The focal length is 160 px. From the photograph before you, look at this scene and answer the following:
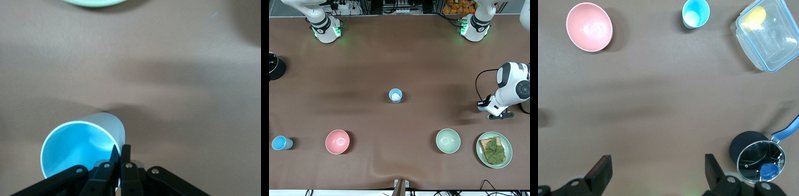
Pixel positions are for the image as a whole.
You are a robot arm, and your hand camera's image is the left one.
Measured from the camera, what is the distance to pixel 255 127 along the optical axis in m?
0.237

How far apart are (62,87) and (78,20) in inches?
3.60

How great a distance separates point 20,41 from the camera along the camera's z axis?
0.674 feet

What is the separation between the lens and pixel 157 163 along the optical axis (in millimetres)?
256

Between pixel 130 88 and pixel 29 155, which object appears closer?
pixel 130 88

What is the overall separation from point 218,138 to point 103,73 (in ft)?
0.656

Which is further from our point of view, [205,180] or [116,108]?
[205,180]

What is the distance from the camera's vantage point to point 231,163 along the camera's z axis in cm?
25.5

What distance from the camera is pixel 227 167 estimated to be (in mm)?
257

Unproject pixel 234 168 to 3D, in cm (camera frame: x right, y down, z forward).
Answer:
(16.9, 11.3, 25.8)

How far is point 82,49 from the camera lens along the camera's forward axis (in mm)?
208

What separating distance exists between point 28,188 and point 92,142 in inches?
5.66

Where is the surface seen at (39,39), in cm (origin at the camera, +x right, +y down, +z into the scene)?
(-12.1, -7.8, 20.5)

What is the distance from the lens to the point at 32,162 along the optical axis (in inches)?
10.11

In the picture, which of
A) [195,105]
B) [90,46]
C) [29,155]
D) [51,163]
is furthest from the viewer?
[29,155]

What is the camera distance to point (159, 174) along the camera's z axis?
0.352 ft

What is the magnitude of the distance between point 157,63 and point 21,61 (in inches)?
7.24
